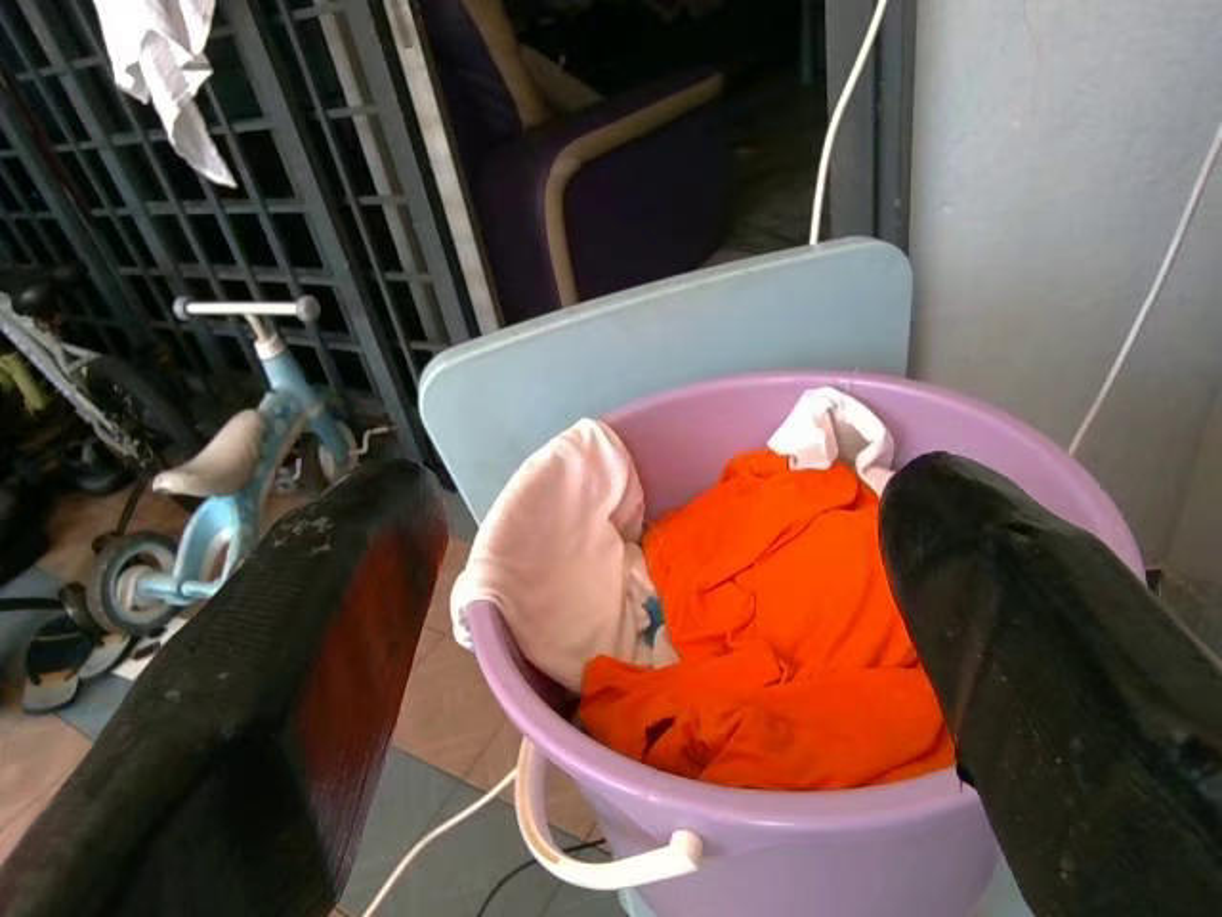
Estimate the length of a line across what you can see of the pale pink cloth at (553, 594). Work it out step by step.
True size ≈ 14.6 cm
Edge pixels: (530, 456), (570, 688)
Apparent size = √((570 − 530)² + (688 − 456)²) = 235 px
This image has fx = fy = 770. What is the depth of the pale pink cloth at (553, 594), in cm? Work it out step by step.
Depth = focal length × true size / apparent size = 770 × 14.6 / 235 = 47.8 cm
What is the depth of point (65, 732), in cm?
117.4
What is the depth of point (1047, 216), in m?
0.852
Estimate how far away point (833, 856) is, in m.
0.286
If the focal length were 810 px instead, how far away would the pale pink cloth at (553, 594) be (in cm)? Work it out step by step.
Depth = focal length × true size / apparent size = 810 × 14.6 / 235 = 50.3 cm
